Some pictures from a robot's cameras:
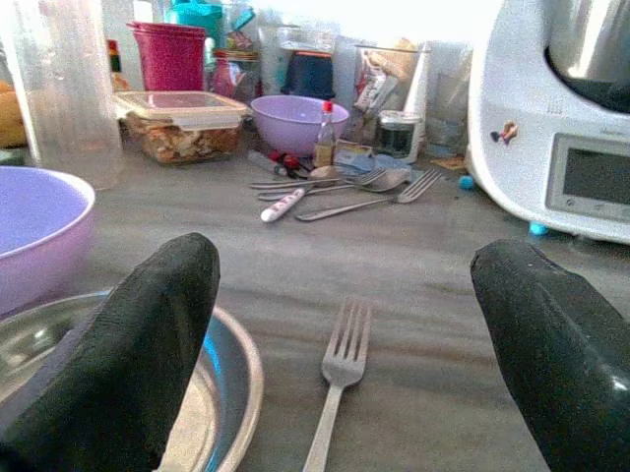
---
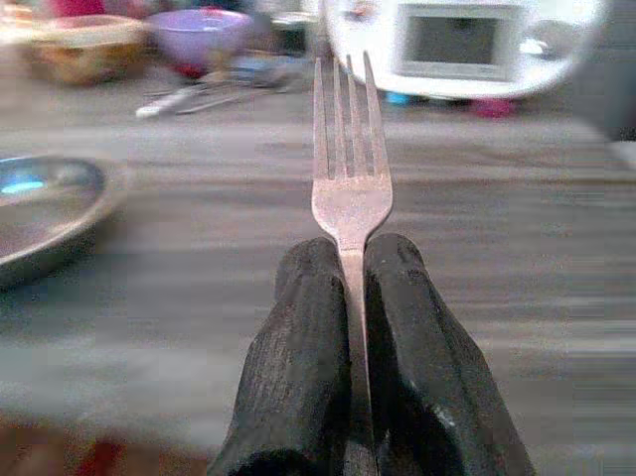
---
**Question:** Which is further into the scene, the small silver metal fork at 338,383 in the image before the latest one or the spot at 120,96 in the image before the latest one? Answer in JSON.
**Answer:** {"value": "spot at 120,96 in the image before the latest one"}

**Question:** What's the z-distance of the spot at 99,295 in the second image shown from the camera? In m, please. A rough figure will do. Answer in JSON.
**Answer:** {"value_m": 0.20}

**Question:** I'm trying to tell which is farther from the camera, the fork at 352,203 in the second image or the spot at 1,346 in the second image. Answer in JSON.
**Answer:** {"value": "spot at 1,346 in the second image"}

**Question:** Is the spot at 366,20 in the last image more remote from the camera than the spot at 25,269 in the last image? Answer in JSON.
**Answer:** {"value": true}

